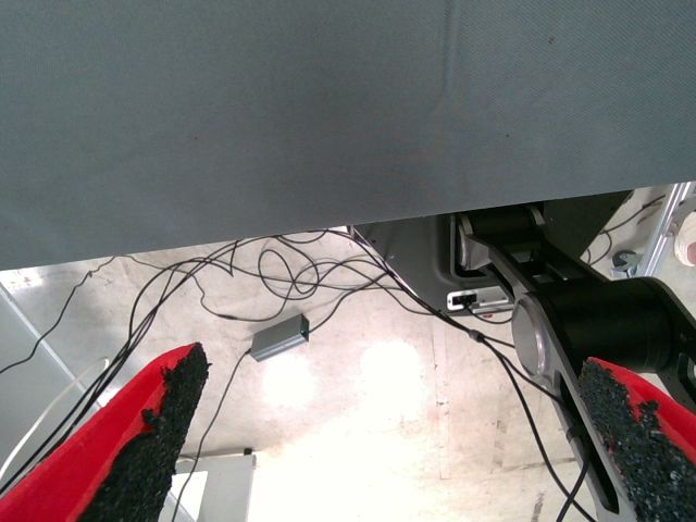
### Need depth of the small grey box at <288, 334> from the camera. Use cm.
138 centimeters

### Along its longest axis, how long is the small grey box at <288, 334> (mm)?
215 millimeters

